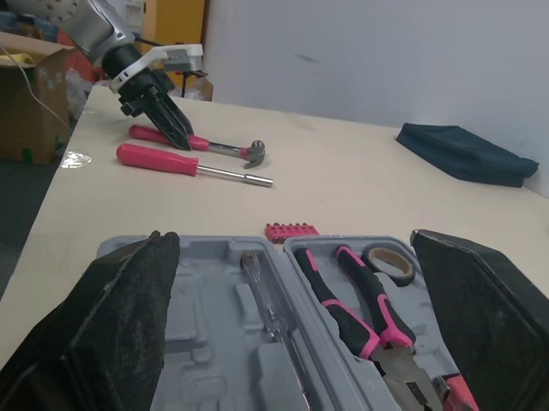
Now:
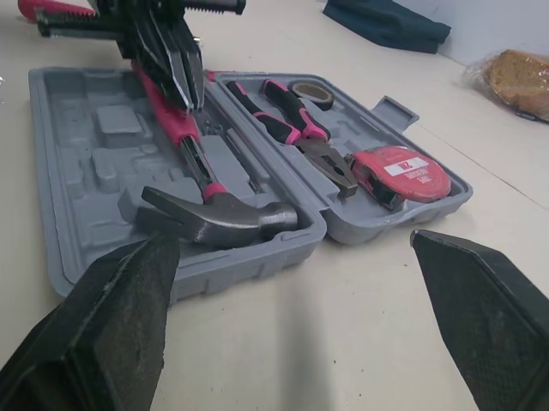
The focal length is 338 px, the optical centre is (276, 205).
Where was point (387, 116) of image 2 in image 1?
hidden
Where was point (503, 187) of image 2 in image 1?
out of view
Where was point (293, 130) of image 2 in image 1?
[372, 336]
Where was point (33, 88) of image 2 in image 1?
hidden
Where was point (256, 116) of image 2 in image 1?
[326, 305]
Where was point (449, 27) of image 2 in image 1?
[536, 163]
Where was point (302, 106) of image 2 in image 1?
[380, 290]
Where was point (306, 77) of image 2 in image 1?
[384, 239]
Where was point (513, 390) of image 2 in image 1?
on the gripper
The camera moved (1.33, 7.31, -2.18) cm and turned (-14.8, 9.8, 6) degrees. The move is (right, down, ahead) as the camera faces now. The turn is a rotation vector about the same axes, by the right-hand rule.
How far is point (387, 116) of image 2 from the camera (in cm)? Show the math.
Match in image 1: hidden, so can't triangulate
Depth by eye ≈ 29.8 cm
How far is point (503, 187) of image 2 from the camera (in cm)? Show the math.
Match in image 1: out of view, so can't triangulate
Depth by eye ≈ 30.0 cm
